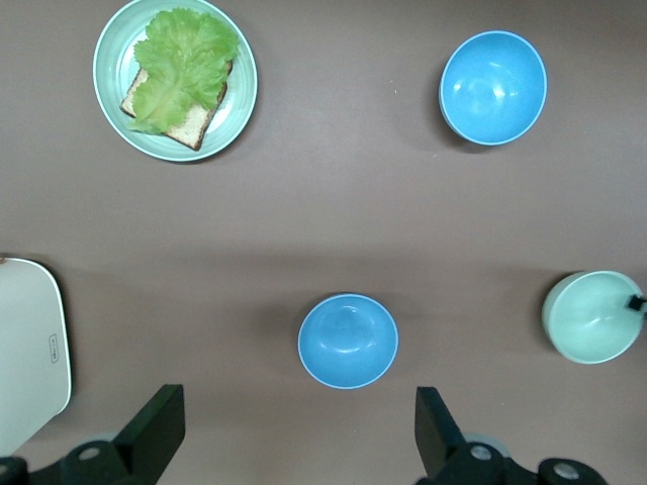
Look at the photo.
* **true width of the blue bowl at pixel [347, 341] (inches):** 5.3
